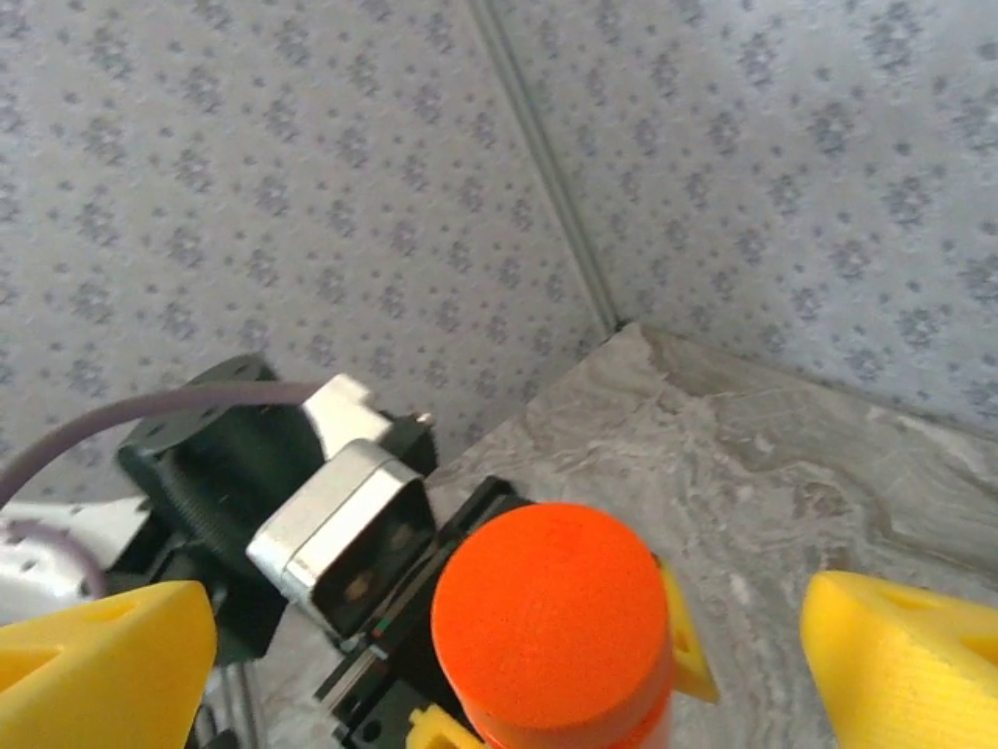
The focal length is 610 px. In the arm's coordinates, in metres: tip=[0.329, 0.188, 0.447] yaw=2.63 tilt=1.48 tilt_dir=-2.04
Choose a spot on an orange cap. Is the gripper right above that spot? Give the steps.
Orange cap: pixel (552, 643)
Going straight down, the gripper lands at: (575, 708)
Offset right in the image ≈ -0.003 m
Offset up in the image ≈ 0.011 m
Image right, in the arm's axes = (cos(yaw), sin(yaw)) = (cos(2.63), sin(2.63)) = (-0.872, 0.490)
Image up, in the arm's axes = (-sin(yaw), cos(yaw)) = (-0.490, -0.872)
Move = offset right × image right + offset up × image up = -0.003 × (-0.872, 0.490) + 0.011 × (-0.490, -0.872) = (-0.003, -0.011) m
Target = tip + move = (0.329, 0.188) + (-0.003, -0.011) = (0.326, 0.177) m
Distance to move = √((-0.003)² + (-0.011)²) = 0.011 m
Lined up (within 0.02 m)? 0.011 < 0.02, so yes
